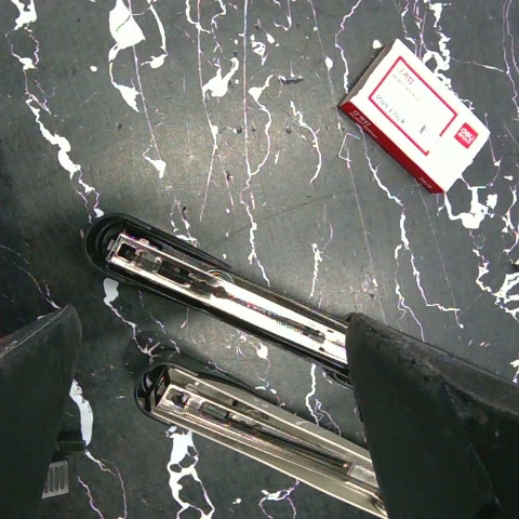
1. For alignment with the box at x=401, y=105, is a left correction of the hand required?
no
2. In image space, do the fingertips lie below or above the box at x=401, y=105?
below
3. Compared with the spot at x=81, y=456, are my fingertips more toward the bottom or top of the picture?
top
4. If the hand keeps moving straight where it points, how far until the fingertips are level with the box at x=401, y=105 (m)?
0.119
